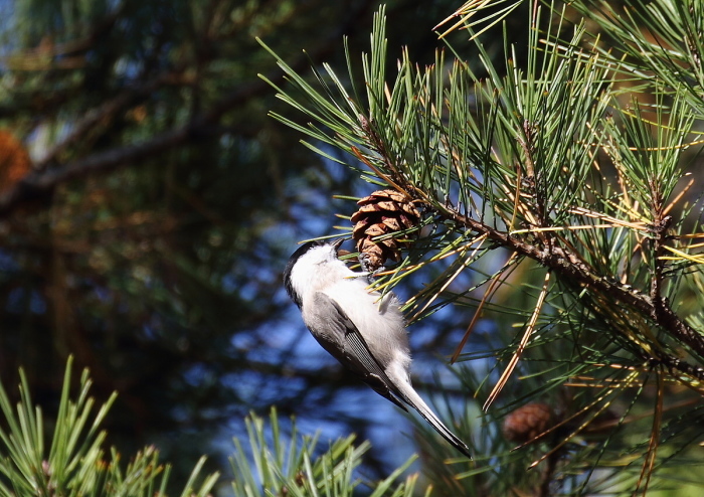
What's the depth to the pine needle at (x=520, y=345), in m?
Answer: 0.505 m
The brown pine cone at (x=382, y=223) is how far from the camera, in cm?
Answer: 52.7 cm
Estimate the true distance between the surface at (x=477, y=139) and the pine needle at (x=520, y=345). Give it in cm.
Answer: 9.7 cm
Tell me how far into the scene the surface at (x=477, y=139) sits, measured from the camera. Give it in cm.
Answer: 49.3 cm
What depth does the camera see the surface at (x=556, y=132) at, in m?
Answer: 0.482 m
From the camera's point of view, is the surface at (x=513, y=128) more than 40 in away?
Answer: no
